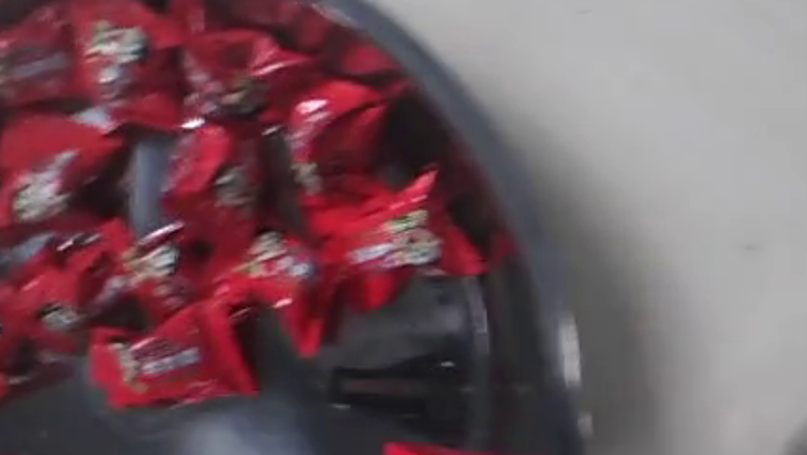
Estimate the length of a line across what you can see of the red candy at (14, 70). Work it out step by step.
Real size: about 1.9 cm
Edge pixels: (6, 30), (23, 106)
Size in pixels = sqrt((23 - 6)^2 + (106 - 30)^2) = 78 px
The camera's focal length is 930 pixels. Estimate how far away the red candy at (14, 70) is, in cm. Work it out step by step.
Distance from the camera = focal length * real size / size in pixels = 930 * 1.9 / 78 = 22.7 cm
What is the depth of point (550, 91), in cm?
24.8
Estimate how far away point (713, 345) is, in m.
0.243
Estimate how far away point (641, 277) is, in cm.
24.5
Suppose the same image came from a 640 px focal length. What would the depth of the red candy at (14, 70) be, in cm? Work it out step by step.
Distance from the camera = focal length * real size / size in pixels = 640 * 1.9 / 78 = 15.6 cm
